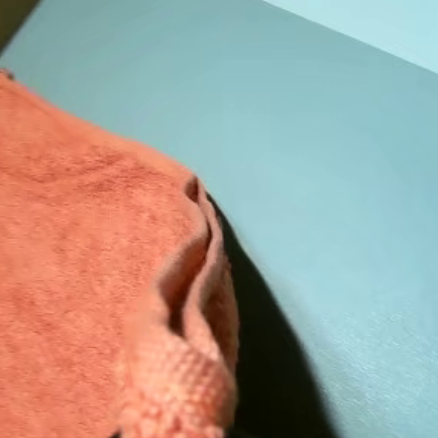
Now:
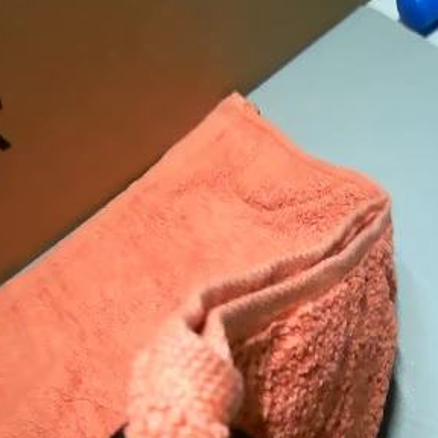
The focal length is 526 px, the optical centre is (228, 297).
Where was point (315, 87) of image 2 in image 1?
[63, 34]
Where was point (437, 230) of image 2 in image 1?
[203, 156]
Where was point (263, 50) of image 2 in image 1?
out of view
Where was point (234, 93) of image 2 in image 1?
out of view
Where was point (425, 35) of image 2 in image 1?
out of view
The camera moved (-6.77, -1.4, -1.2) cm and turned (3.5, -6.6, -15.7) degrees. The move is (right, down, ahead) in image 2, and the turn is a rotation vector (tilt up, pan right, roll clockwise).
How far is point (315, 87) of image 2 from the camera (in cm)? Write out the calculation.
Same point in image 1: (63, 34)
Lens distortion: small
Without the rotation = (63, 34) rotated by (-3.5, 6.6, 15.7) degrees = (199, 53)
Disparity in x = 199 - 315 = -116 px
Pixels from centre = 199 - 228 = -29 px
Depth = (focal length * move right - pixels from centre * move ahead) / disparity = (526 * (-6.77) - (-29) * (-1.2)) / (-116) = (-3561.02 - 34.8) / (-116) = -3595.82 / (-116) = 31.0 cm
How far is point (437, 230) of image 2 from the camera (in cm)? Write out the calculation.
Same point in image 1: (203, 156)
Lens distortion: small
Without the rotation = (203, 156) rotated by (-3.5, 6.6, 15.7) degrees = (297, 196)
Disparity in x = 297 - 437 = -140 px
Pixels from centre = 297 - 228 = 69 px
Depth = (focal length * move right - pixels from centre * move ahead) / disparity = (526 * (-6.77) - 69 * (-1.2)) / (-140) = (-3561.02 - (-82.8)) / (-140) = -3478.22 / (-140) = 24.8 cm
